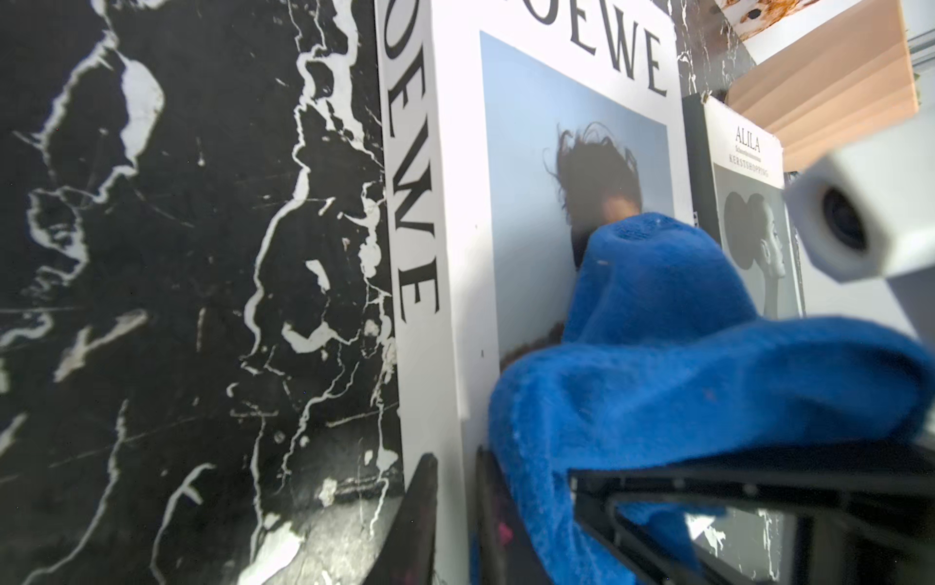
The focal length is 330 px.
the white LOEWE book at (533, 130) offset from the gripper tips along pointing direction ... 8.0 centimeters
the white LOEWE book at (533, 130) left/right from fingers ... 2.9 centimeters to the right
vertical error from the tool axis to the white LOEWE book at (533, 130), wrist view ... 8.1 centimeters up
